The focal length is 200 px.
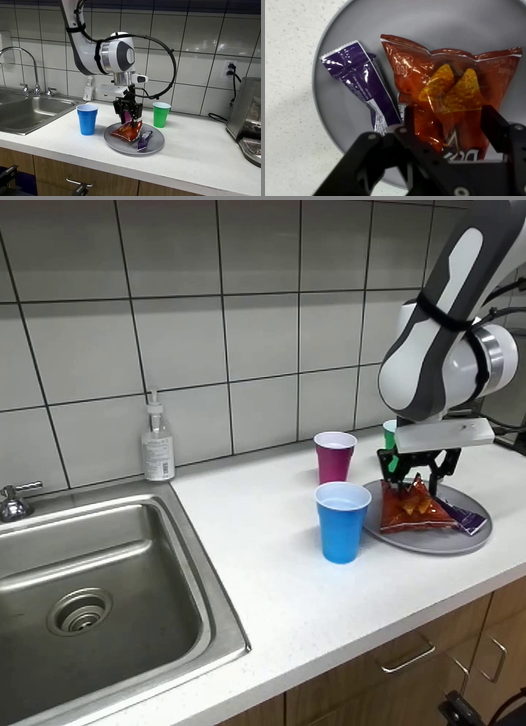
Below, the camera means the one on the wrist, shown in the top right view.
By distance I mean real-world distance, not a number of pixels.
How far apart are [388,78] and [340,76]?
0.053 metres

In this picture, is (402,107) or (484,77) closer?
(484,77)

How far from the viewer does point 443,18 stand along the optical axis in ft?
0.610

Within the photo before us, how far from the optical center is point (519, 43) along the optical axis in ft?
0.590

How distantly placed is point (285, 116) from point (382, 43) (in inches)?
7.52

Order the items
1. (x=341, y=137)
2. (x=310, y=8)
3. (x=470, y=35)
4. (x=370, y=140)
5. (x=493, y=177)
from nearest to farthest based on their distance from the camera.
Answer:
(x=493, y=177)
(x=370, y=140)
(x=470, y=35)
(x=310, y=8)
(x=341, y=137)

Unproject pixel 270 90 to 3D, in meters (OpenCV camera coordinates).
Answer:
(-0.158, -0.009, 0.268)

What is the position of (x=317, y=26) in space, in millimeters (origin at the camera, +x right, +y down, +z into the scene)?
(-82, -76, 218)

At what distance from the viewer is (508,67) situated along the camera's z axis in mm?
174

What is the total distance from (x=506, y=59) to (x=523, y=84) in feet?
0.140

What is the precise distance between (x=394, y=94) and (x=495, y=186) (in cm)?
16.3

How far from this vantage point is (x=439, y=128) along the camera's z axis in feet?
0.580

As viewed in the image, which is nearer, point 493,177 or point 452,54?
point 493,177

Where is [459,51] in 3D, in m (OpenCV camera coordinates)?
(0.061, -0.044, 0.183)

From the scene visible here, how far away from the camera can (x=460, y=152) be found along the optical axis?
0.178 meters

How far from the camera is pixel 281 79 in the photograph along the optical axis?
25.7 centimetres

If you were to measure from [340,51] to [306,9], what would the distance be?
0.195 ft

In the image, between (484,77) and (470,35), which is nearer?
(484,77)

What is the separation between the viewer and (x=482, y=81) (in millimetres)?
167

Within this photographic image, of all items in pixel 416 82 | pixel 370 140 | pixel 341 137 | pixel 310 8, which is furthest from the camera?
pixel 341 137

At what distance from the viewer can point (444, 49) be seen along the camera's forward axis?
0.602 feet

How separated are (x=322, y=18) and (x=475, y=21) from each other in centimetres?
15.5

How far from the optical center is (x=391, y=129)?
5.15 inches
